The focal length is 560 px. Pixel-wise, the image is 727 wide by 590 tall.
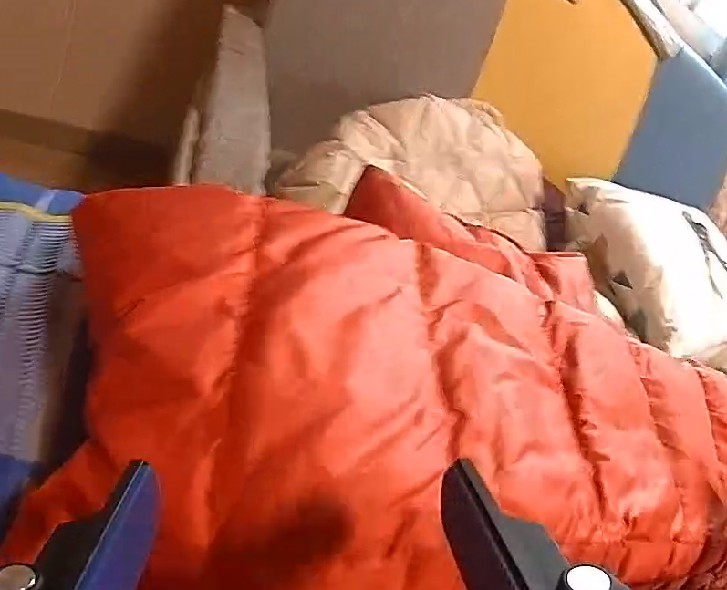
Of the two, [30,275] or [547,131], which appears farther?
[547,131]

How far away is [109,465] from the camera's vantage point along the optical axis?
158 mm

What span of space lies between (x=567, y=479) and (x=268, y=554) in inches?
4.46

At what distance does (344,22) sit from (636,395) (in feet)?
2.537

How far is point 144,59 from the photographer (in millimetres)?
1120

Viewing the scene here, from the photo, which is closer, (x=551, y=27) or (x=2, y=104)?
(x=551, y=27)

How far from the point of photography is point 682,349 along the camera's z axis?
29.48 inches

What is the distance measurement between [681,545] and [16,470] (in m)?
0.281

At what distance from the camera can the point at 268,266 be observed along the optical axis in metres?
0.208

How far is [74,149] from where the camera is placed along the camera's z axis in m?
1.219

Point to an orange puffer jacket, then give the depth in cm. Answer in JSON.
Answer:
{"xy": [388, 416], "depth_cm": 17.7}

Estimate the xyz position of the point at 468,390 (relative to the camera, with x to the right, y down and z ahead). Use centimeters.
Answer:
(3.8, 3.4, 19.8)

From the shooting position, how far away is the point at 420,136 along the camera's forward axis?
75.1 cm

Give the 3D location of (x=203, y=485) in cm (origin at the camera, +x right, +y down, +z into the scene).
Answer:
(-4.6, 5.6, 15.3)

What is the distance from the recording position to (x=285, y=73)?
2.747ft

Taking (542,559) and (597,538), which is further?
(597,538)

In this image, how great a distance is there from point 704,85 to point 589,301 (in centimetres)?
105.8

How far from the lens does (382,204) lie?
13.60 inches
